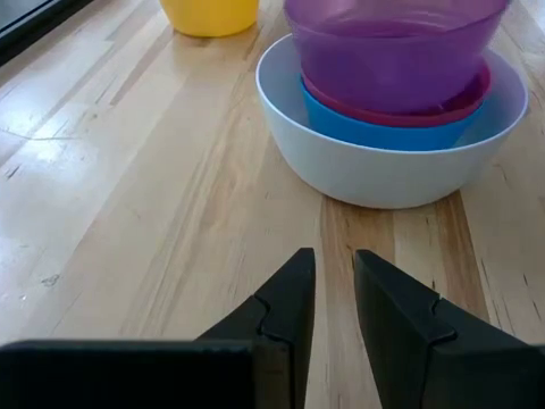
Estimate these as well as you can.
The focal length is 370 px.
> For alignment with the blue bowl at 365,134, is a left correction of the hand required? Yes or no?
No
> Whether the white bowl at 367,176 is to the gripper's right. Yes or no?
Yes
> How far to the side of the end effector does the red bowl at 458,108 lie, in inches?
Right by 2.9 inches
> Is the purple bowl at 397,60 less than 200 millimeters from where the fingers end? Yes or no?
Yes
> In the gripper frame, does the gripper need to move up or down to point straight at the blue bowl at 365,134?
Up
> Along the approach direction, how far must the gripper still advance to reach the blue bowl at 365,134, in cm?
About 10.3 centimeters
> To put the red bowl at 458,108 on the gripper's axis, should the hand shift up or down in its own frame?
Up
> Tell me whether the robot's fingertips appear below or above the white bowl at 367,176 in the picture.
Below
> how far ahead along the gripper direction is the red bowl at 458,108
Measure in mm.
About 108 millimeters
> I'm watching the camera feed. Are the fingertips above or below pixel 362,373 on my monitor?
Above
